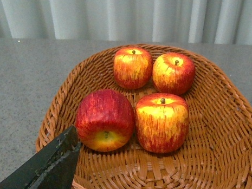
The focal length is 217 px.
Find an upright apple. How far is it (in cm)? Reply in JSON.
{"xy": [162, 121], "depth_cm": 23.7}
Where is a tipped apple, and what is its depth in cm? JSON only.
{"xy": [105, 120], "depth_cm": 22.9}
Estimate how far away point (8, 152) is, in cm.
28.1
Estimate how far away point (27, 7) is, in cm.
64.6
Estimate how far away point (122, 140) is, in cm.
25.0
